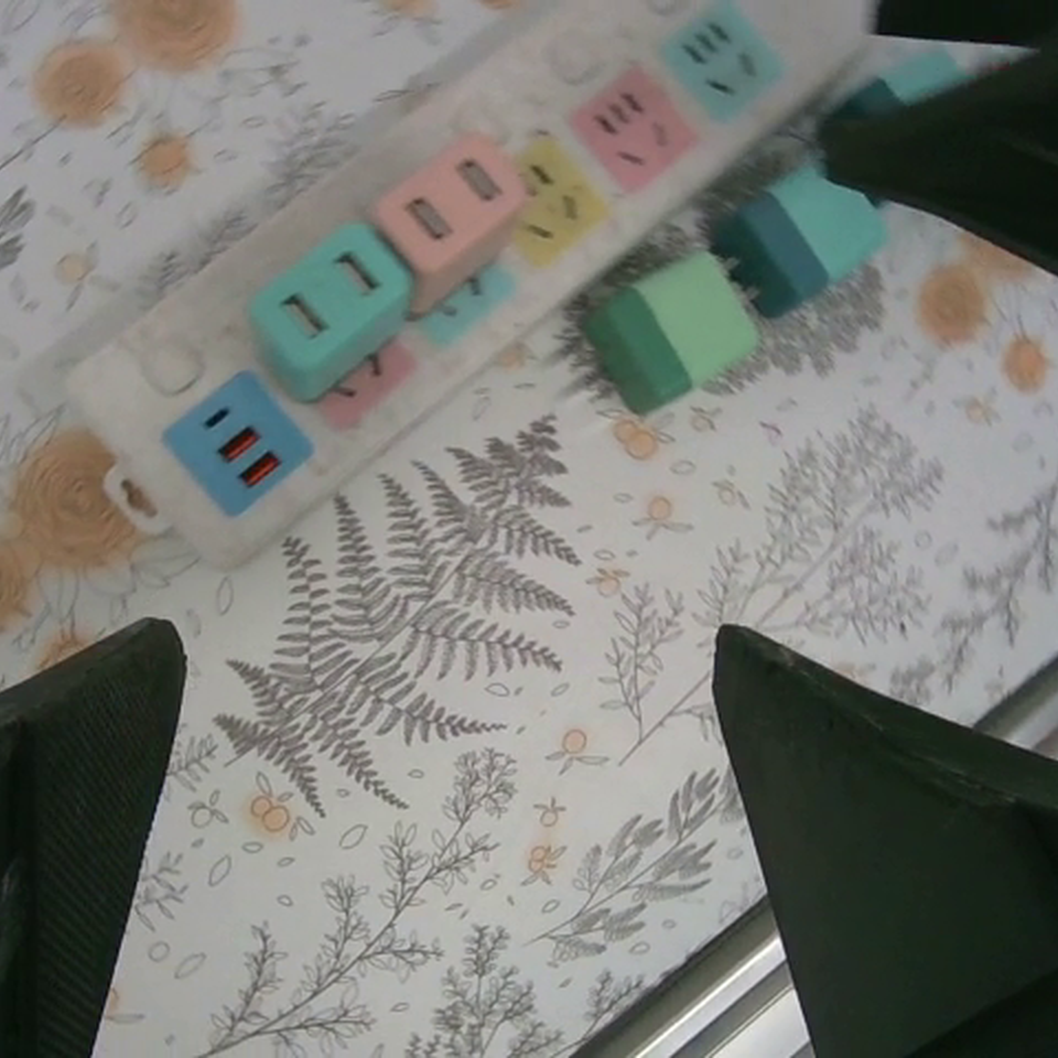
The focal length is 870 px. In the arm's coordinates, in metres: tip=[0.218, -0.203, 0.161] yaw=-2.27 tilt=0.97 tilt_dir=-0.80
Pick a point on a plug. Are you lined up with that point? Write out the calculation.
Plug: at (448, 219)
Going straight down, the gripper lands at: (383, 627)
Offset right in the picture ≈ 0.010 m
Offset up in the picture ≈ 0.109 m
Picture right, in the arm's axes = (cos(yaw), sin(yaw)) = (cos(-2.27), sin(-2.27)) = (-0.644, -0.765)
Picture up, in the arm's axes = (-sin(yaw), cos(yaw)) = (0.765, -0.644)
Move = offset right × picture right + offset up × picture up = 0.010 × (-0.644, -0.765) + 0.109 × (0.765, -0.644) = (0.077, -0.078) m
Goal = tip + move = (0.218, -0.203) + (0.077, -0.078) = (0.295, -0.281) m
Distance to move = √(0.077² + (-0.078)²) = 0.110 m
Lined up (within 0.02 m)? 0.110 ≥ 0.02, so no
